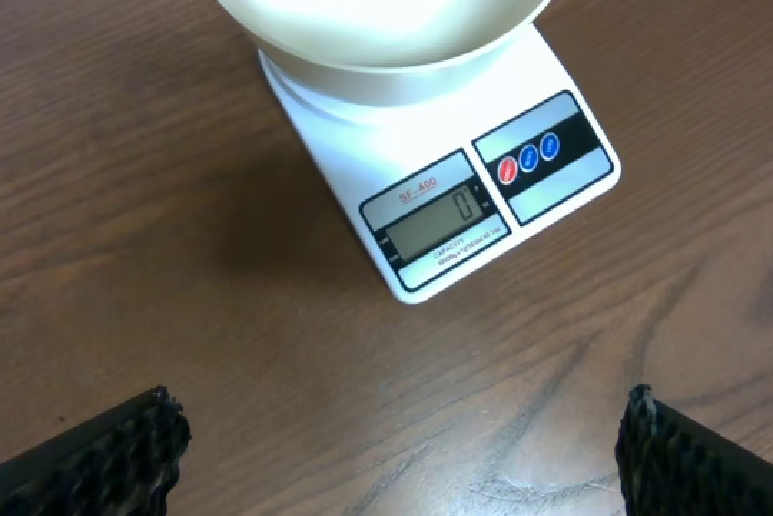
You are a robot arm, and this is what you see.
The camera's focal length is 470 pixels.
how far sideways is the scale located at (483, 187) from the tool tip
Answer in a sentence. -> The left/right gap between the gripper fingers and the scale located at (483, 187) measures 4.3 cm to the right.
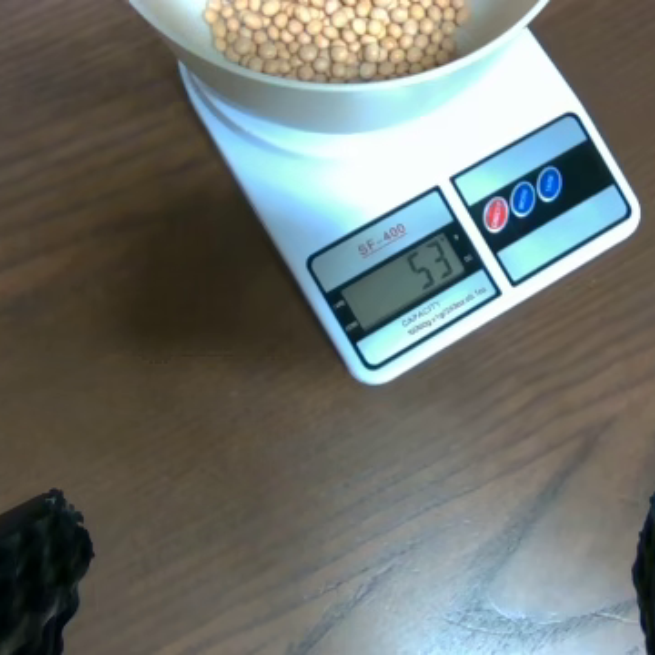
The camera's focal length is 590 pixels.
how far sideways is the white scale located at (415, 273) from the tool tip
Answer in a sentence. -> The left/right gap between the gripper fingers and the white scale located at (415, 273) measures 2.1 cm to the right.
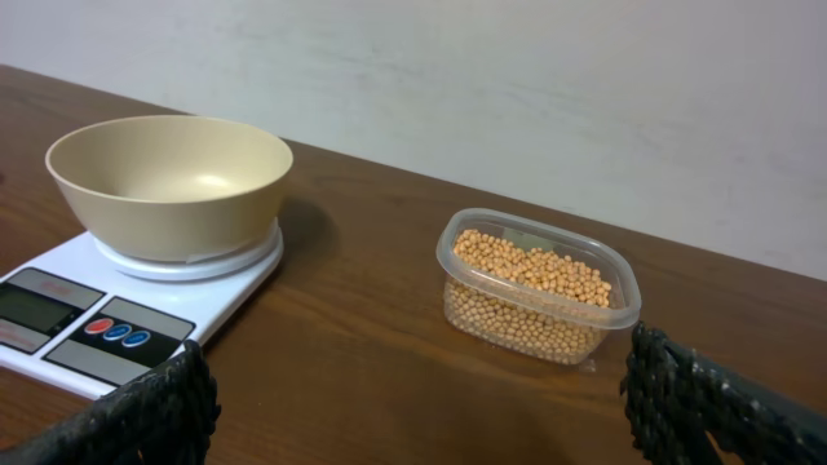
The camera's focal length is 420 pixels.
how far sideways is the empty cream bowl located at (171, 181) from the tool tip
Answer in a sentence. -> The left/right gap between the gripper fingers and the empty cream bowl located at (171, 181) measures 22.5 cm to the left.
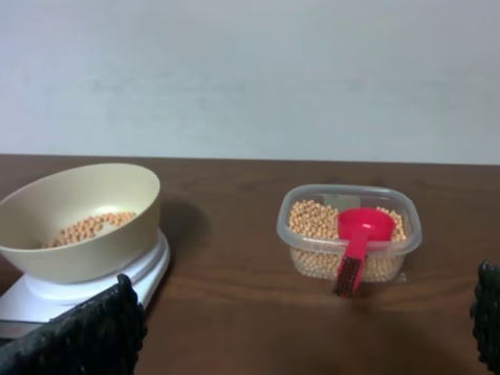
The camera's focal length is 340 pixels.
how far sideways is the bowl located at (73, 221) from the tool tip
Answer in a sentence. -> The left/right gap between the gripper fingers and the bowl located at (73, 221) measures 28.2 cm to the left.
